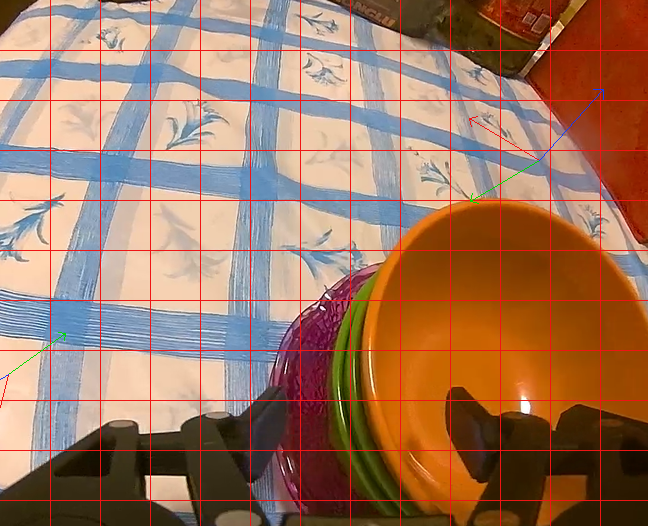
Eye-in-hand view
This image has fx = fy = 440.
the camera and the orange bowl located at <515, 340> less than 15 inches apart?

Yes

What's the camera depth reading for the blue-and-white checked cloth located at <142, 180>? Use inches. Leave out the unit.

11.5

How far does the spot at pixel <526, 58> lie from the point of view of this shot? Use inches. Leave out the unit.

22.1

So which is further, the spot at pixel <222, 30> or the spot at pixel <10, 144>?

spot at pixel <222, 30>

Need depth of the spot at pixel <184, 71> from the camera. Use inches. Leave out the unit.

14.4

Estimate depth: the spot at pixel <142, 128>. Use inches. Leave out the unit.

12.4

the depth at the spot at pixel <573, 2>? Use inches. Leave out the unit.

20.9

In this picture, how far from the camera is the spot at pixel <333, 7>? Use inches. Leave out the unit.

20.5

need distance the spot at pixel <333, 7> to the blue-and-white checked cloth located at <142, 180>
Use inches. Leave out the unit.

15.2

